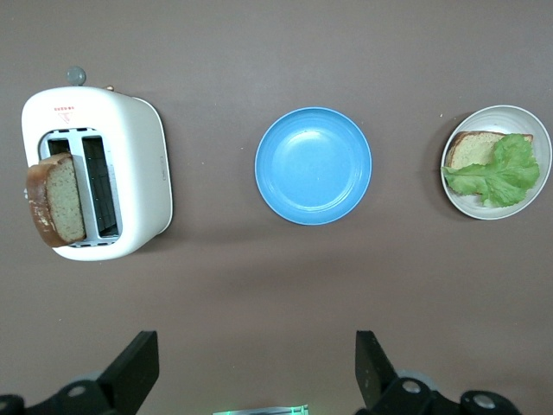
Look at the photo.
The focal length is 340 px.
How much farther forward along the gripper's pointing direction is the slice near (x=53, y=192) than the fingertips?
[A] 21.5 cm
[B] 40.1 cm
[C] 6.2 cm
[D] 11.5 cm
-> A
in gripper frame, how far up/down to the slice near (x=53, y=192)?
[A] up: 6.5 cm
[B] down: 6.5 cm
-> A
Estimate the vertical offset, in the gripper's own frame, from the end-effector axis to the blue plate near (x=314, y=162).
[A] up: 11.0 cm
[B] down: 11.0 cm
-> A
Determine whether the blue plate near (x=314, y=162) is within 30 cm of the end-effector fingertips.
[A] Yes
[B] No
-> B
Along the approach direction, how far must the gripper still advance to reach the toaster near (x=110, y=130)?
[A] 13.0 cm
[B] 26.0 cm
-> B
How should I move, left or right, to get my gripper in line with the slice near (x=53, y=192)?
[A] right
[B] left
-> B
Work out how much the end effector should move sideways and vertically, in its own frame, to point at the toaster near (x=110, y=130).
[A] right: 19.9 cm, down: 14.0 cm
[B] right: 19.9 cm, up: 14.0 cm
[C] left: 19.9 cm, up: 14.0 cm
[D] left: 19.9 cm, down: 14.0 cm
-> C
